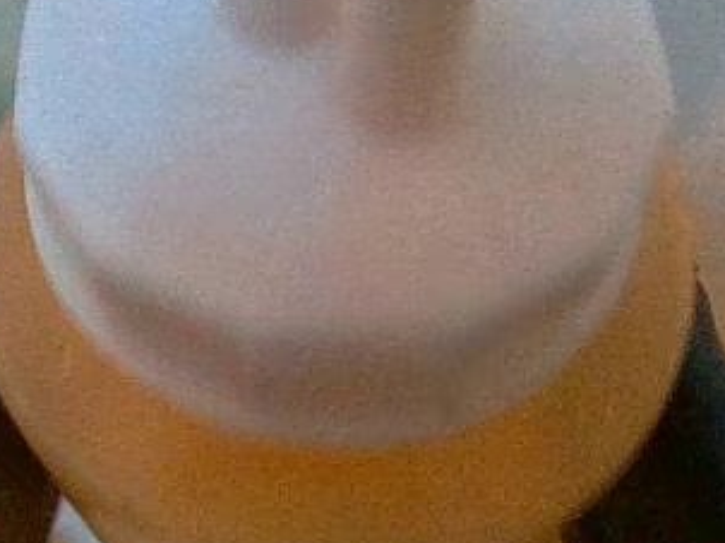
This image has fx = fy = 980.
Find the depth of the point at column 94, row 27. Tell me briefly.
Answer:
It's roughly 58 mm from the lens.
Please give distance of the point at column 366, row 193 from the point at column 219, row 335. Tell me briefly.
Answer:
Straight line: 11 mm.
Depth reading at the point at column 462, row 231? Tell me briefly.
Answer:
Depth: 55 mm.
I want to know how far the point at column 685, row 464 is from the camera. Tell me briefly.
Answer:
Its depth is about 68 mm.
